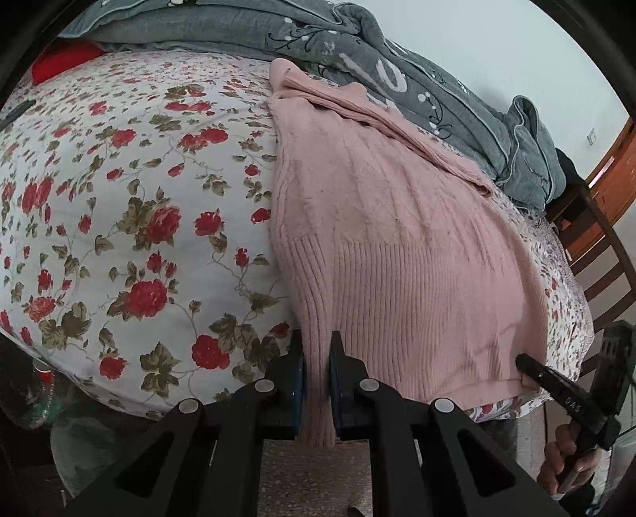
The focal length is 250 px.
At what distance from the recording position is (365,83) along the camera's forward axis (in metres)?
0.420

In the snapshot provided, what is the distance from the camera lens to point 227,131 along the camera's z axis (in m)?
0.143

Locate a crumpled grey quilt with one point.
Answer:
[397, 71]

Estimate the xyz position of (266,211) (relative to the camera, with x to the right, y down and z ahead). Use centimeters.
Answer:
(-2.5, -3.4, 12.4)

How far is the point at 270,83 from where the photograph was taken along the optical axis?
0.246 metres

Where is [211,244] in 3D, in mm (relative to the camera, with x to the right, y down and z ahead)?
(-50, -16, 112)

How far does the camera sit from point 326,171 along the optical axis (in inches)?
5.79

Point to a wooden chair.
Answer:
[596, 247]

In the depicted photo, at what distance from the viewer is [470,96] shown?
0.577 m

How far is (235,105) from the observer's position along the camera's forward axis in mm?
170

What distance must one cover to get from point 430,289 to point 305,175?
0.103 m

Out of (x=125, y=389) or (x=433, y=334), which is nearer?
(x=125, y=389)

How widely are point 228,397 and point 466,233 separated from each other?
0.210m

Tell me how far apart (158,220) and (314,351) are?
0.325 feet

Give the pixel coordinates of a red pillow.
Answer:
[63, 59]

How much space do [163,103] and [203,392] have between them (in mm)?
216

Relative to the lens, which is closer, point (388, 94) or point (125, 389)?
point (125, 389)

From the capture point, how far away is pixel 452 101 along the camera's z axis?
0.423 meters

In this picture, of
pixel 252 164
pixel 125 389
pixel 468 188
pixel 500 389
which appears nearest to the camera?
pixel 125 389

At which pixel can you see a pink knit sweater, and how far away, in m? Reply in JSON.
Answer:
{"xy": [389, 247], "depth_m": 0.137}

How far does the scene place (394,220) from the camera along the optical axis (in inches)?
5.88
